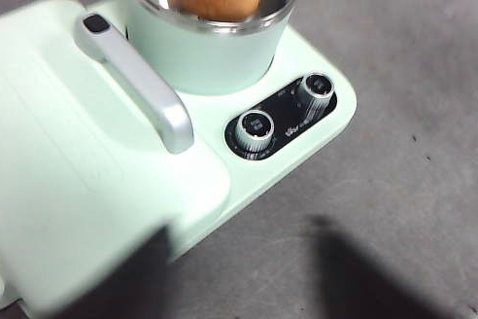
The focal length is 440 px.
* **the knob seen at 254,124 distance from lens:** 39.9 cm
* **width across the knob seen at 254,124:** 3.4 cm
